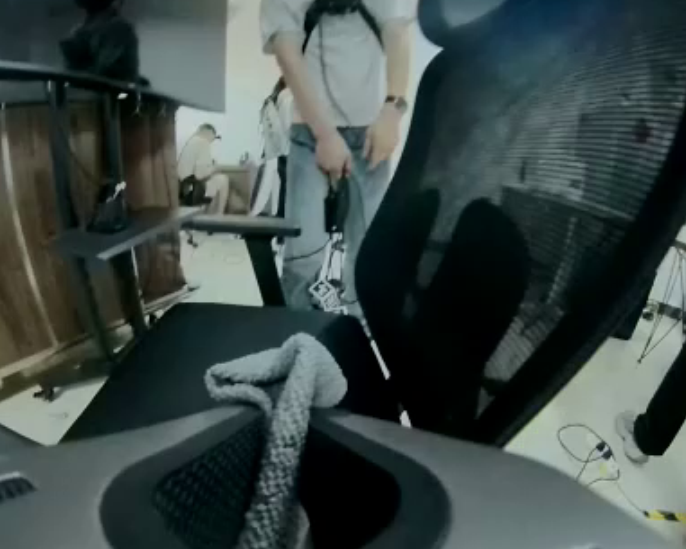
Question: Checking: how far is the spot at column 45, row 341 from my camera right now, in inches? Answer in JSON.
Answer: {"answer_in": 23.0}

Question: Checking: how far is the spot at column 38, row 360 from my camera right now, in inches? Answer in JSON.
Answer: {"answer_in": 21.8}

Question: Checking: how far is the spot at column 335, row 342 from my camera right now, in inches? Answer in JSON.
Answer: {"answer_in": 21.0}

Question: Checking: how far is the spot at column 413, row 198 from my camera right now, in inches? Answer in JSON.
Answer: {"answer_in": 14.9}

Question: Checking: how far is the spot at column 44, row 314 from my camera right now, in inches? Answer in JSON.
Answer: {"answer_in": 22.5}

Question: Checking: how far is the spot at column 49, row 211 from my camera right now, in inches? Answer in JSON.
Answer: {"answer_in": 21.2}

